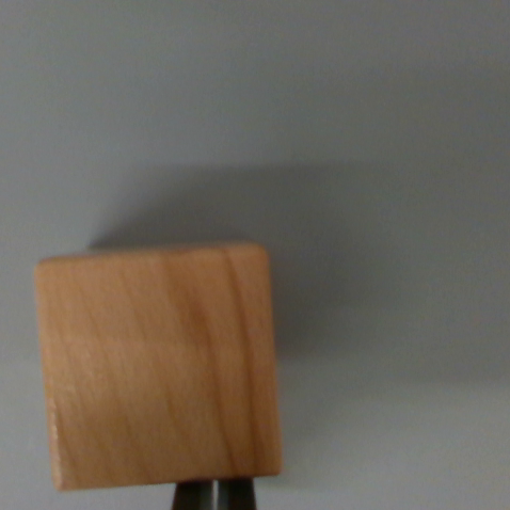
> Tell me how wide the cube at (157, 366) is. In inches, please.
1.7 in.
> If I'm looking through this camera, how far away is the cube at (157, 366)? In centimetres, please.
12.1 cm.
